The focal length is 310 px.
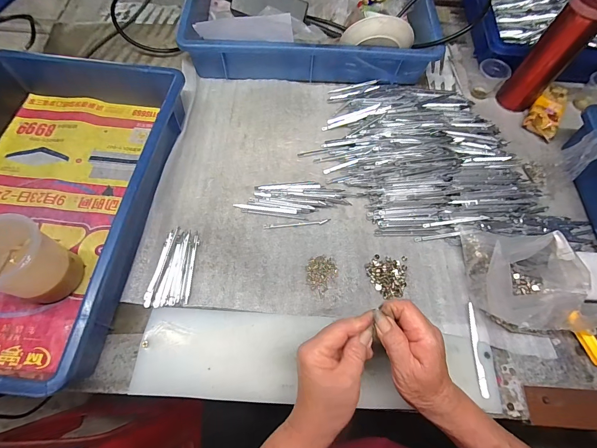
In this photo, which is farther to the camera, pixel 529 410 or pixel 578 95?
pixel 578 95

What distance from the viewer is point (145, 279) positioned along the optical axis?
0.38 metres

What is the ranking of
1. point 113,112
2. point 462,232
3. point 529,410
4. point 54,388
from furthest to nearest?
1. point 113,112
2. point 462,232
3. point 529,410
4. point 54,388

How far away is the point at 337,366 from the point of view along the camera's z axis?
0.27 metres

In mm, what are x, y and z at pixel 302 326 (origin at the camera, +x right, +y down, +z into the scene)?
(5, 123, 370)

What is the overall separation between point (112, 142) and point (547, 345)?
2.128 feet

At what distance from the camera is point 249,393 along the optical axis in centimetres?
33.2

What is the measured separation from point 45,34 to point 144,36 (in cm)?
17.1

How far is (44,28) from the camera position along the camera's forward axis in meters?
0.56

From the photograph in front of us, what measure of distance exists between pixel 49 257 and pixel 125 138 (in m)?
0.22

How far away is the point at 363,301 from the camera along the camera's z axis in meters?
0.39

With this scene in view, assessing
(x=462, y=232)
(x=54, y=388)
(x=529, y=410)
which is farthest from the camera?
(x=462, y=232)

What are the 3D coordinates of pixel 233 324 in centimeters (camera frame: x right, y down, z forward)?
(-7.7, 12.0, 36.6)

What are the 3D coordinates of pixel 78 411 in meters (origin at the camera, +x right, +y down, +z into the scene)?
(-0.580, 0.493, 0.812)

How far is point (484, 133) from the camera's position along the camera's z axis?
484 millimetres

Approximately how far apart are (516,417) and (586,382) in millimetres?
98

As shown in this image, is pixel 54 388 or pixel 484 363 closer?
pixel 54 388

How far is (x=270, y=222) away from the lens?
1.414 feet

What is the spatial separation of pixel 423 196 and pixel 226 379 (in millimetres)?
344

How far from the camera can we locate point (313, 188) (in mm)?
453

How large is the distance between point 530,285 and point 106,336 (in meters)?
0.53

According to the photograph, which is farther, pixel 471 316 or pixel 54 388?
pixel 471 316

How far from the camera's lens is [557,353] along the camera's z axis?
367 millimetres
